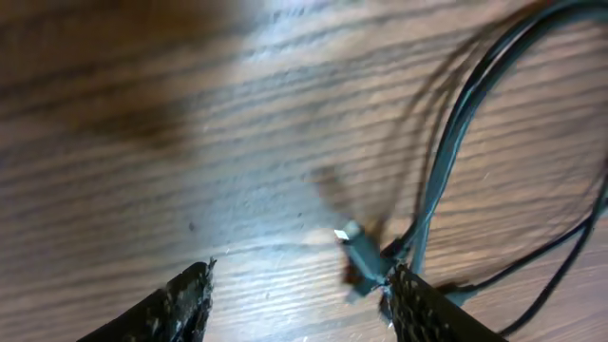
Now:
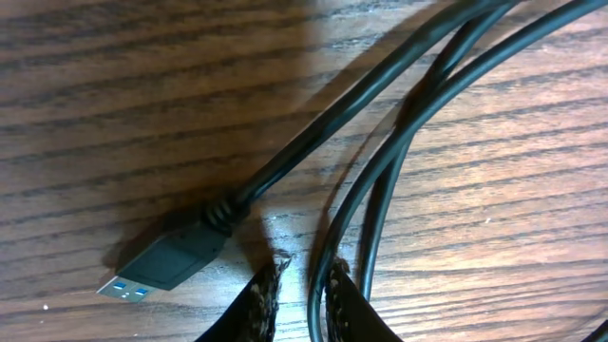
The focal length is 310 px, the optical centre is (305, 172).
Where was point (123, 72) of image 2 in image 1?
[300, 103]
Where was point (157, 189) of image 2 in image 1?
[306, 169]
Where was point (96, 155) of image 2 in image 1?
[276, 151]
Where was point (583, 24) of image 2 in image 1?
[537, 60]
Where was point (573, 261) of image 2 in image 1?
[535, 199]
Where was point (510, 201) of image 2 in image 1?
[499, 163]
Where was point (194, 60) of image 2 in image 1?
[338, 94]
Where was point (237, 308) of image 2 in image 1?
on the gripper
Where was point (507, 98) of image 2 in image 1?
[498, 102]
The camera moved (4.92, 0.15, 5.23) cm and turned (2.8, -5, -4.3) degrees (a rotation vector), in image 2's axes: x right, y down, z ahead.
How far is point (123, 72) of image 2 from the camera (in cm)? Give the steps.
In image 1: (300, 103)
Lens distortion: small
Corrected for the turn = (300, 103) rotated by (-2.8, 5, 4.3) degrees = (332, 119)
Shift in x = 332 − 123 = 209 px
Pixels from centre = 332 − 305 = 27 px
Depth = (focal length × move right − pixels from centre × move ahead) / shift = (310 × 4.92 − 27 × 5.23) / 209 = (1525.2 − 141.21) / 209 = 1383.99 / 209 = 6.6 cm
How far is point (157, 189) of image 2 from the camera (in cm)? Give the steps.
In image 1: (306, 169)
Lens distortion: small
Corrected for the turn = (306, 169) rotated by (-2.8, 5, 4.3) degrees = (333, 185)
Shift in x = 333 − 157 = 176 px
Pixels from centre = 333 − 305 = 28 px
Depth = (focal length × move right − pixels from centre × move ahead) / shift = (310 × 4.92 − 28 × 5.23) / 176 = (1525.2 − 146.44) / 176 = 1378.76 / 176 = 7.8 cm
